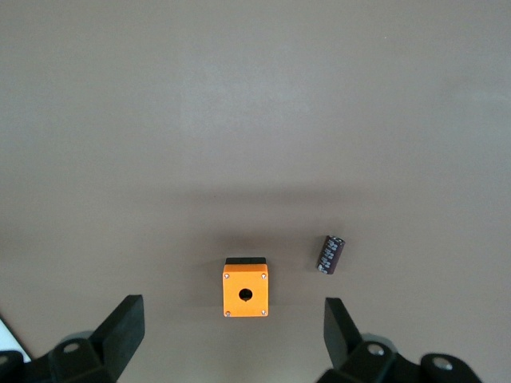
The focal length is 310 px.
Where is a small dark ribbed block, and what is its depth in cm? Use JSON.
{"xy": [331, 254], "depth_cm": 51.9}
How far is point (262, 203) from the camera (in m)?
0.529
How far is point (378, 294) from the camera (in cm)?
56.3
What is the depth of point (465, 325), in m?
0.577
